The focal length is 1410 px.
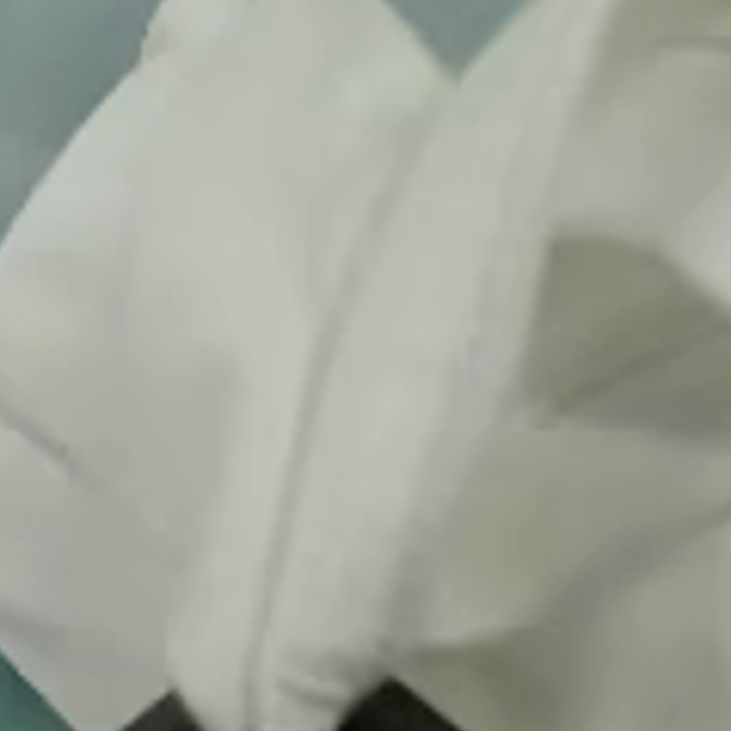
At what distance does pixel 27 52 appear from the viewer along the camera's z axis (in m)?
0.292

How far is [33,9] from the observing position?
0.956 feet

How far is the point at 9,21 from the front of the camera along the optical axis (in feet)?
0.964

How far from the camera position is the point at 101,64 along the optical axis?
0.935ft

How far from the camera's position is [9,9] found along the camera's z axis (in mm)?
294

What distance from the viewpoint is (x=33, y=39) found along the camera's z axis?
0.292 m
